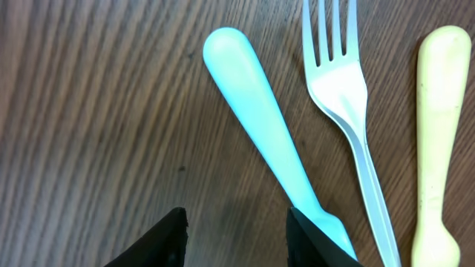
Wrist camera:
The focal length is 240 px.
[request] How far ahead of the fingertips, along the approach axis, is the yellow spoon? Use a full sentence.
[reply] For the fingertips to be even with the yellow spoon, the arm must advance 51 mm.
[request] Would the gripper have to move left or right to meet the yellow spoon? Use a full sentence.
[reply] To center on the yellow spoon, the arm must translate right.
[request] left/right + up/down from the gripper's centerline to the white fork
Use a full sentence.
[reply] To aim the arm at the white fork, jog it 49 mm to the right and 45 mm up.
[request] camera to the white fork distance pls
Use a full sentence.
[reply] The distance from the camera to the white fork is 117 mm.
